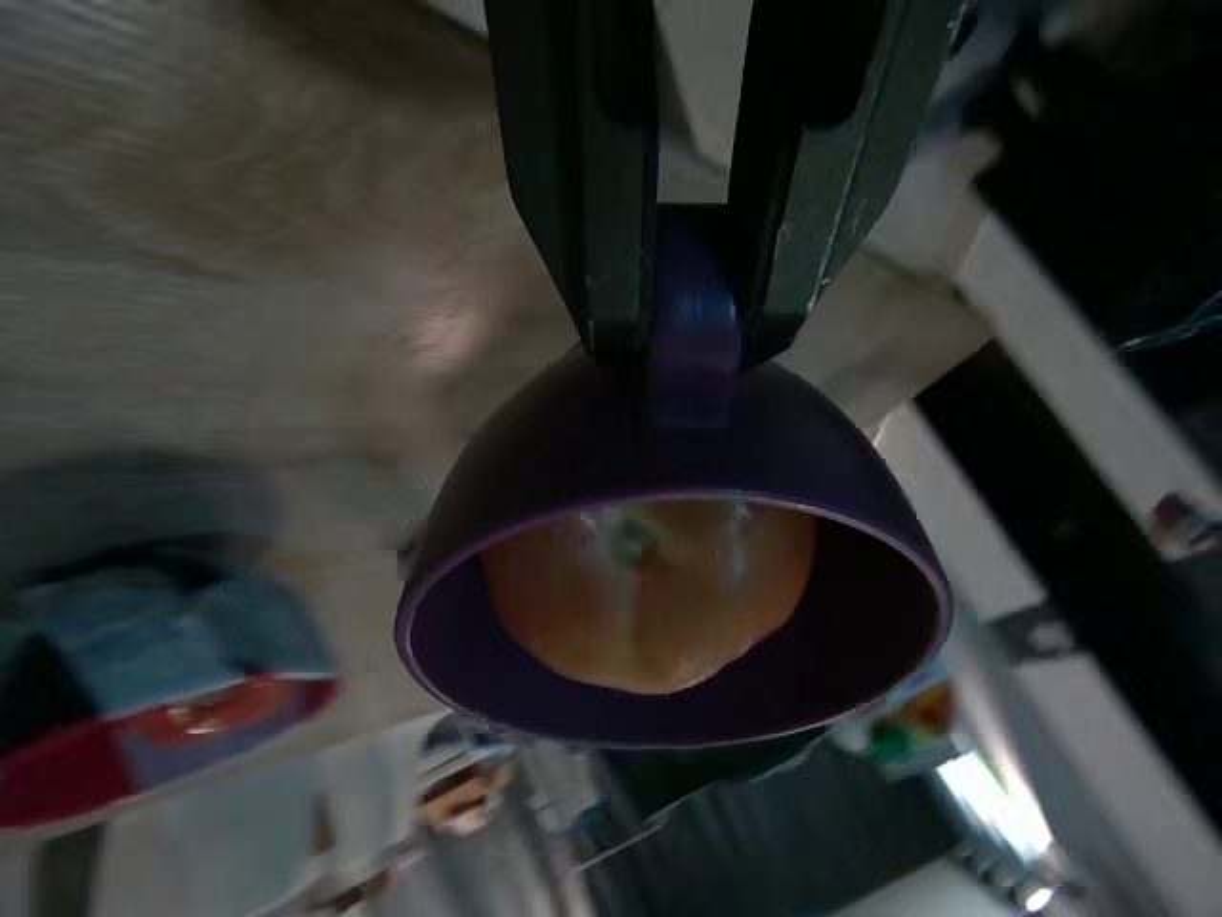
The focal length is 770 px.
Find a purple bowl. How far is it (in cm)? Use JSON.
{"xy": [884, 610], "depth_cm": 13.4}
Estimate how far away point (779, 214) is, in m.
0.066
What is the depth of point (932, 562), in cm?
12.1
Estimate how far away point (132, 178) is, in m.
0.194
